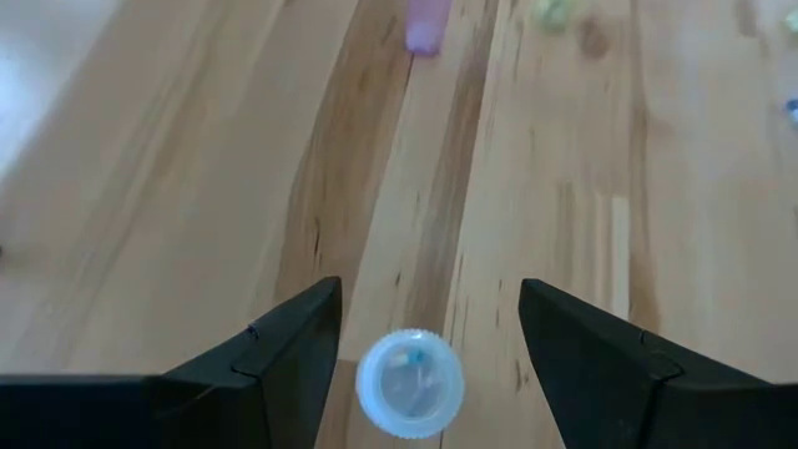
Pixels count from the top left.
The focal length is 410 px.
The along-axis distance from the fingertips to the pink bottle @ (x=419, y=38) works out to 6.4 in.
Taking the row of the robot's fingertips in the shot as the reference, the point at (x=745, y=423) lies below it.
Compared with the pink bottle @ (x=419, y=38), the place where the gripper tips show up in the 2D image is lower.
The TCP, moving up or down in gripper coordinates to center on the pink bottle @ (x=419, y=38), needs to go 3.1 in up.
